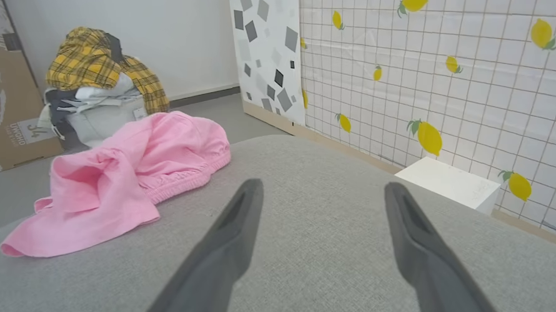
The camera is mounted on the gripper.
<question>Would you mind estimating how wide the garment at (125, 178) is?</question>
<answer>Probably around 9.6 cm.</answer>
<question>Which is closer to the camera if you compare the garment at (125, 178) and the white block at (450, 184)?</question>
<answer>It's the garment.</answer>
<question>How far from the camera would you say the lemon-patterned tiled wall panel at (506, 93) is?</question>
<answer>Roughly 69.0 cm.</answer>
